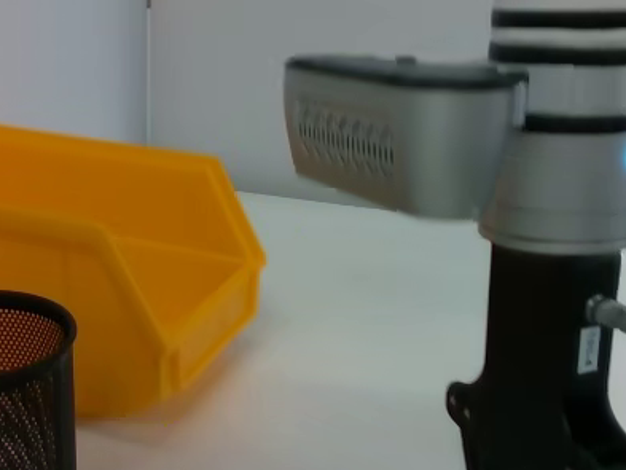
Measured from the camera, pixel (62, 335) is 40.9 cm away.
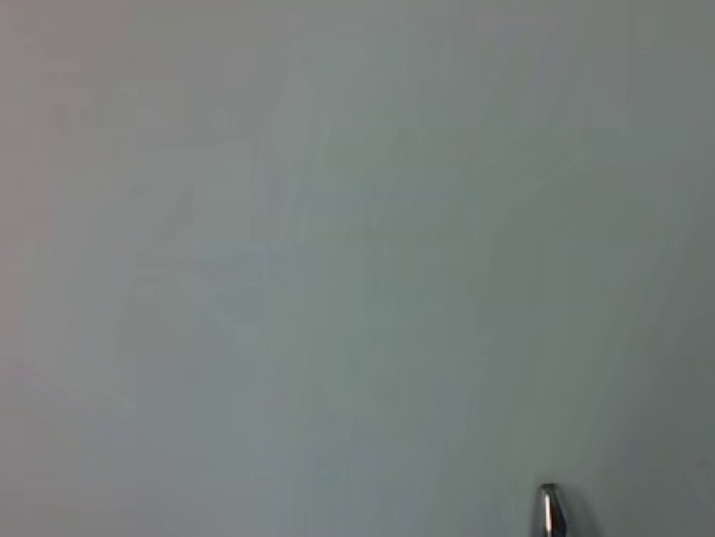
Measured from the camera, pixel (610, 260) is 18.1 cm away.
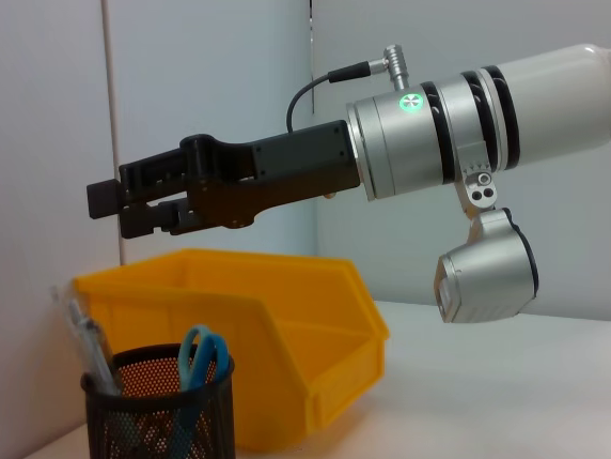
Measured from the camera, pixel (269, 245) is 82.5 cm away.
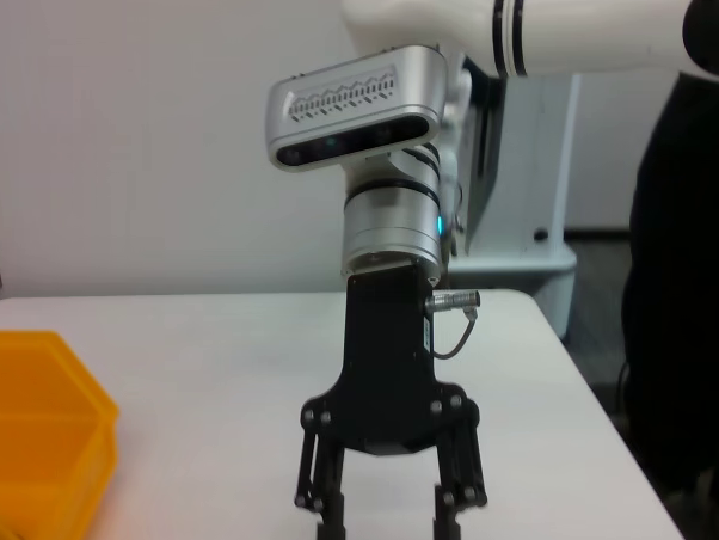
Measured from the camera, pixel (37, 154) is 77.5 cm away.
